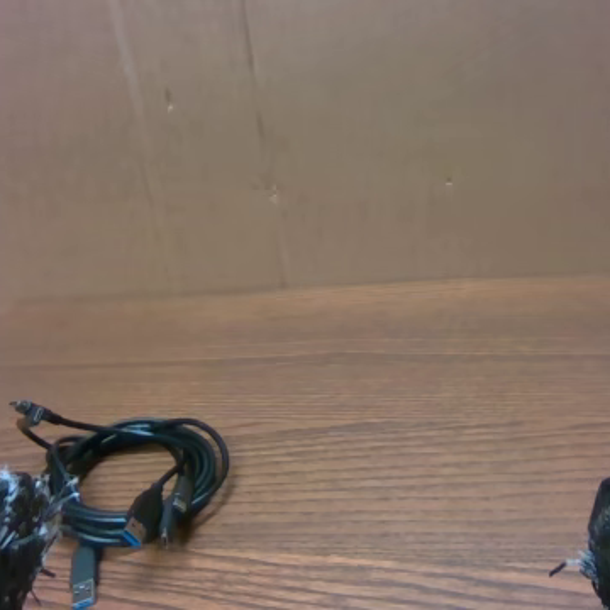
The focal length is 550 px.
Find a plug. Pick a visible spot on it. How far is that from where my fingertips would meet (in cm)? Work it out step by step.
Where the fingertips would meet: pixel (324, 504), depth ~ 9.5 cm
Plug: pixel (144, 514), depth ~ 32.1 cm
Forward = object depth - fingertip depth = 32.1 - 9.5 = 22.6 cm
Right of the fingertips ~ -10.6 cm
Down from the fingertips ~ 8.9 cm
Distance = sqrt(forward**2 + right**2 + down**2) = sqrt(22.6**2 + (-10.6)**2 + 8.9**2) = 26.5 cm
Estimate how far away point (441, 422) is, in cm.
40.0
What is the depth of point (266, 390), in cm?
46.8
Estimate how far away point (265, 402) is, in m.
0.453
